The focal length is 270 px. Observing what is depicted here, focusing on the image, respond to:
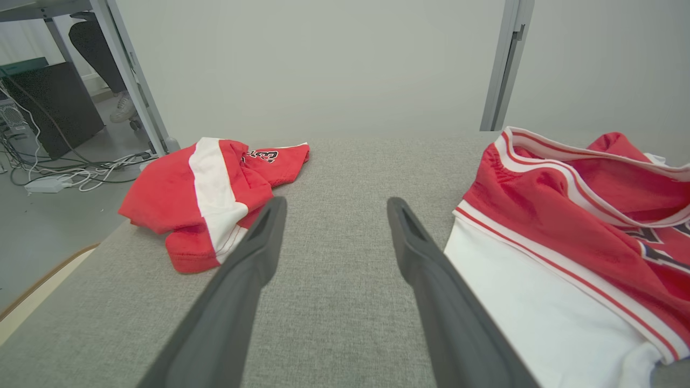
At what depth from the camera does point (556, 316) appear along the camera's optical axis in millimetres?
168

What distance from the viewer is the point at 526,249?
208 millimetres

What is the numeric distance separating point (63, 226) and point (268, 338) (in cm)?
126.3

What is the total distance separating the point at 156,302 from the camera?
0.694 feet

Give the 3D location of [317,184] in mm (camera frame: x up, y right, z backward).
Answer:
(4, -33, -325)

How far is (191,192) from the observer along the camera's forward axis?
274mm

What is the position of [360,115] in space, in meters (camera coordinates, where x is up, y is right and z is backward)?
(0.206, 0.048, -0.754)

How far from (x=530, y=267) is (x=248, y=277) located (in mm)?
214

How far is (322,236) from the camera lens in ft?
0.818

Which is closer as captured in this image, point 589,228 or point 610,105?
point 589,228

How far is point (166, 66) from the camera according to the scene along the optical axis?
748 millimetres

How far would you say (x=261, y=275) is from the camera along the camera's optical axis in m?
0.078

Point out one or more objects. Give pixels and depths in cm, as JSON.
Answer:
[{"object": "white sleeve", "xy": [528, 301], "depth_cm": 17.8}]

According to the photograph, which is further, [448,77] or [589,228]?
[448,77]

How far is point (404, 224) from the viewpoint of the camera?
8.9 cm

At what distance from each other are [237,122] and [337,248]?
71.9 cm

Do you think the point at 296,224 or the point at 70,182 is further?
the point at 70,182

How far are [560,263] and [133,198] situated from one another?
39.9 cm
